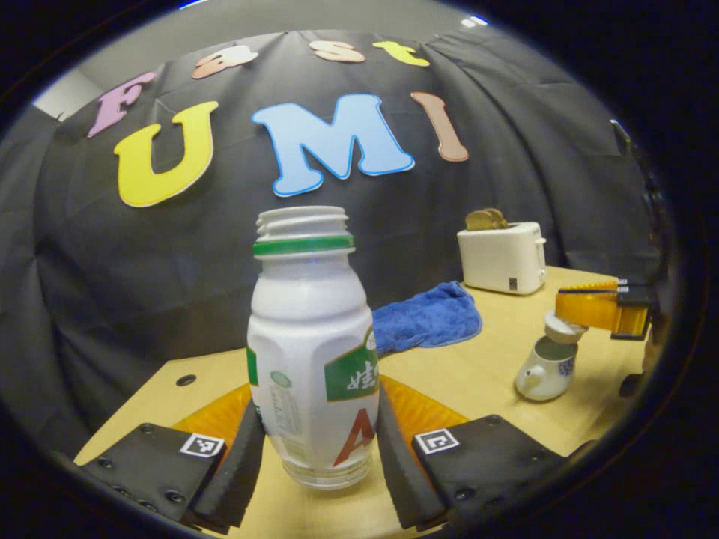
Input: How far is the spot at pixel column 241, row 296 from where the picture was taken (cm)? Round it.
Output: approx. 53 cm
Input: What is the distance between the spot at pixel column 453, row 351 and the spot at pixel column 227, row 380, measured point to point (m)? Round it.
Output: approx. 0.46 m
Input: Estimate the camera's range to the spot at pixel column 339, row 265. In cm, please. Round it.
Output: approx. 9 cm
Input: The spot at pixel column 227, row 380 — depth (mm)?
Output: approx. 401 mm
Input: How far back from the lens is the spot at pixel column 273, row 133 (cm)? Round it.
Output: approx. 51 cm
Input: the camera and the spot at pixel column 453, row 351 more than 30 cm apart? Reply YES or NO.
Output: YES
